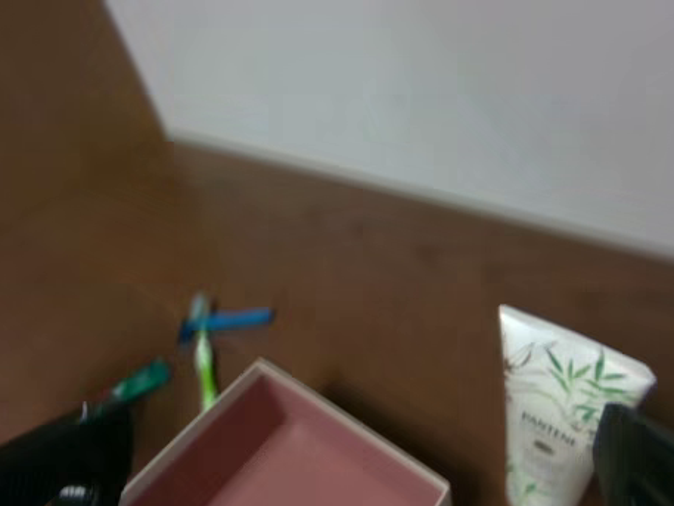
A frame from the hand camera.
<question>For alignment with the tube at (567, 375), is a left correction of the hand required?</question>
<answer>No.</answer>
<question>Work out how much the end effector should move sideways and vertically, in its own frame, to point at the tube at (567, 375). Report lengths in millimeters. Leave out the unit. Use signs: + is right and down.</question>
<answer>[107, 83]</answer>
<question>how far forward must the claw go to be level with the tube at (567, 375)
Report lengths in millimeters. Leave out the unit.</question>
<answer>129</answer>
